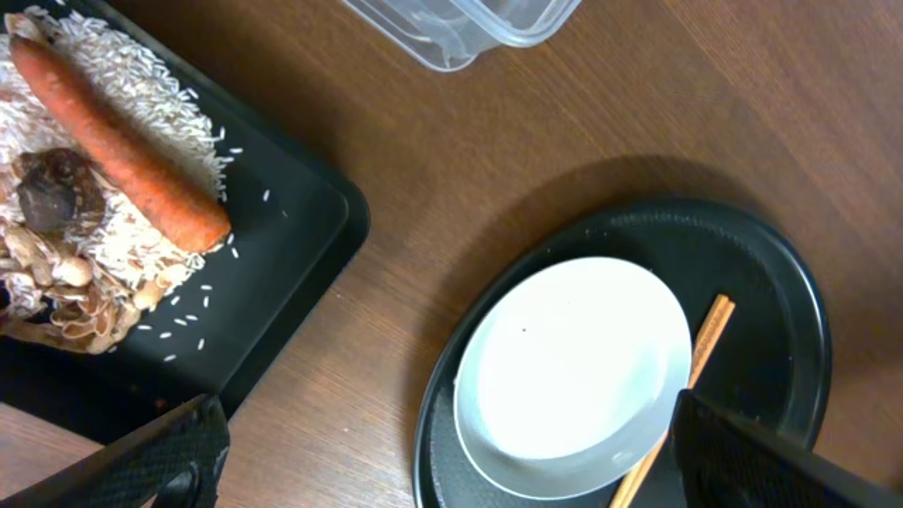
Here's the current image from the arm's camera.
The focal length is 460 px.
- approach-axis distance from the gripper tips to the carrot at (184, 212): 14 cm.
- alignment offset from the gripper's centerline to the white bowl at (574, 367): 9 cm right; 15 cm down.
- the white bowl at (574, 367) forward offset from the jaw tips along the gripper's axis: 20 cm.
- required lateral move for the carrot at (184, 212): Left.
